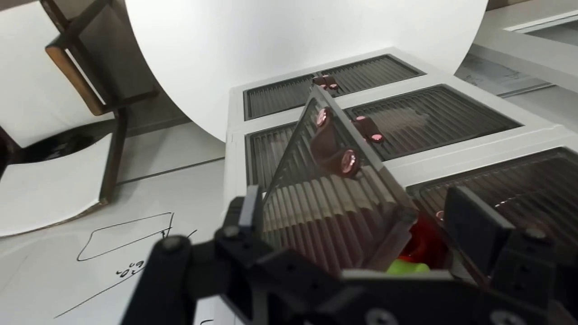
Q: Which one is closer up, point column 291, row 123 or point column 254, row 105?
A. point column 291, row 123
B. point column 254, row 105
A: A
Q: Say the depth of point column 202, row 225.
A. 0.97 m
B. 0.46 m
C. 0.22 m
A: A
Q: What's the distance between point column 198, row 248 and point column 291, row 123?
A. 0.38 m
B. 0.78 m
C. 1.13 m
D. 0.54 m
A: D
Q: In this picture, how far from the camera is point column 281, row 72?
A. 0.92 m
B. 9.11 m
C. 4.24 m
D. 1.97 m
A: A
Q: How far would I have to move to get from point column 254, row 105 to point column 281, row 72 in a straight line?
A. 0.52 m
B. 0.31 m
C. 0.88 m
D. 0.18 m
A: D
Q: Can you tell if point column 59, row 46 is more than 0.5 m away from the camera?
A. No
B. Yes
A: B
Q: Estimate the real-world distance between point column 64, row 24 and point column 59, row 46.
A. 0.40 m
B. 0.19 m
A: B
